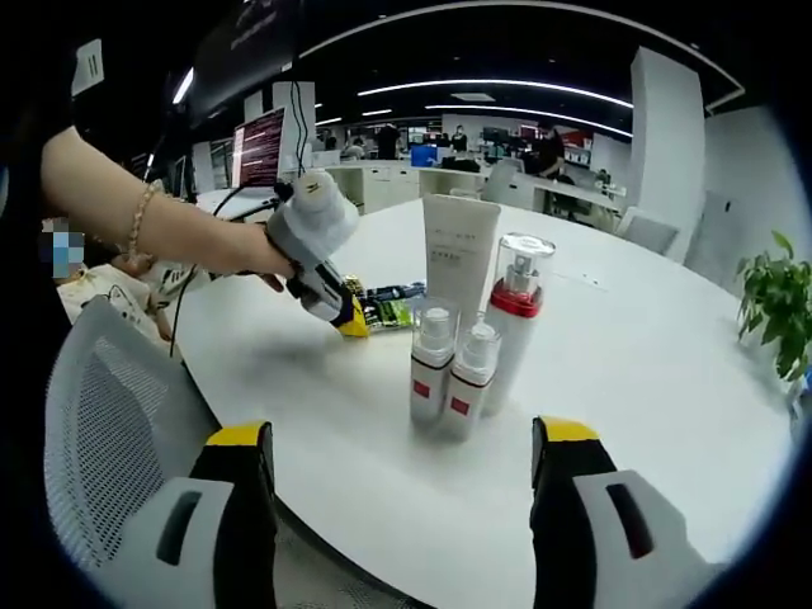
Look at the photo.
The white tube at pixel <461, 225> is roughly 49 millimetres across.
The white tube at pixel <461, 225> is at a depth of 187 millimetres.
